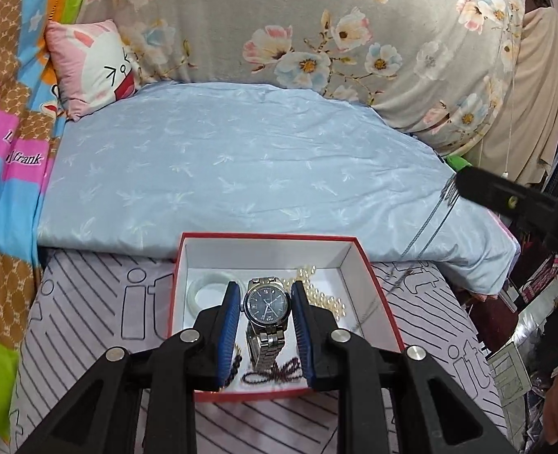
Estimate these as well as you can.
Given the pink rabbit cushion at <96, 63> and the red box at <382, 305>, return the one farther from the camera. the pink rabbit cushion
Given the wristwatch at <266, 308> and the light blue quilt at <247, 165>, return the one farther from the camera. the light blue quilt
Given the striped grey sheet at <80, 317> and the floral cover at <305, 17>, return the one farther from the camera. the floral cover
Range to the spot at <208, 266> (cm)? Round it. approx. 32 centimeters
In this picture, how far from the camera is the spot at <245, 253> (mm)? approx. 319 millimeters
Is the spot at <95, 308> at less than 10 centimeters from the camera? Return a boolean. false
